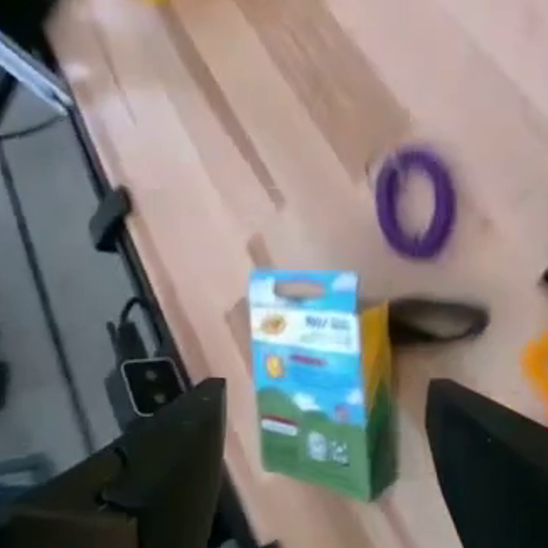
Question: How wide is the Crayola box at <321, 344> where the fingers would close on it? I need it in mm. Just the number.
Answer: 71

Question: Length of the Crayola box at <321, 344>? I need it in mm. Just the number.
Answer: 110

